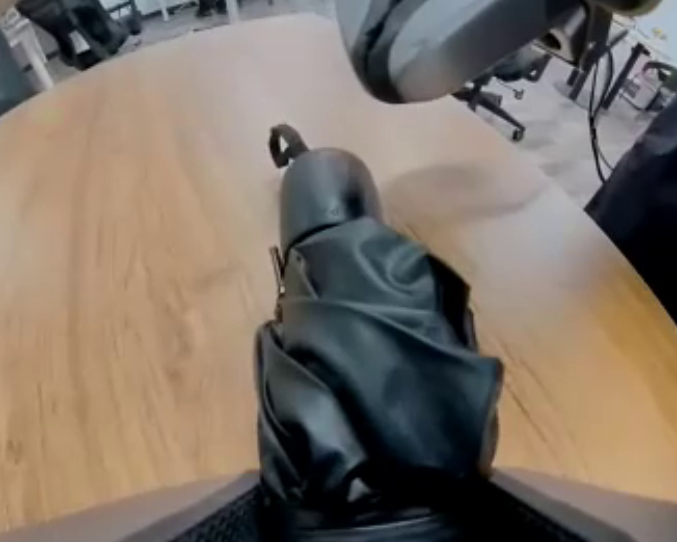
<question>From this vantage point, how far off is the crumpled black fabric at x=374, y=351 (cm)? Roughly is fine. Answer not visible if you can't see it.</question>
<answer>8cm</answer>
<question>Camera distance of the spot at pixel x=628, y=385 (cm)? Roughly is fine.</question>
<answer>11cm</answer>
